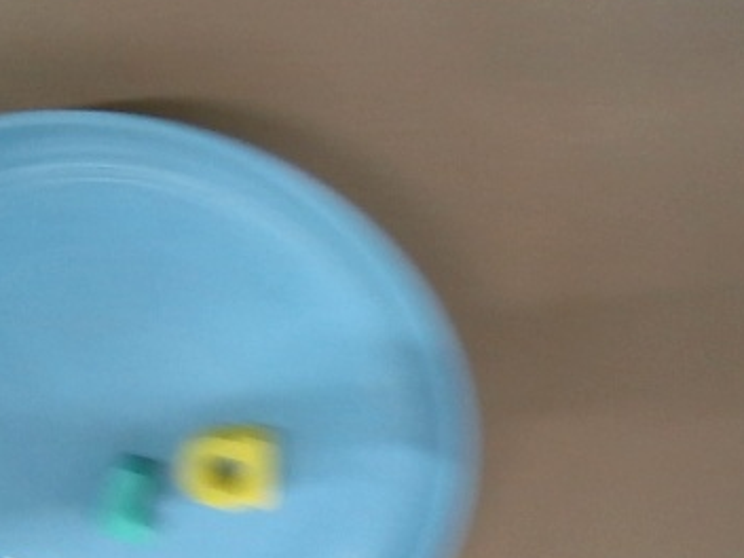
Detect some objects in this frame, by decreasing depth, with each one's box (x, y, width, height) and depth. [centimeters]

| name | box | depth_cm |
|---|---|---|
| yellow plastic block | [175, 425, 106, 87] | 24.1 |
| green plastic block | [99, 454, 64, 87] | 24.1 |

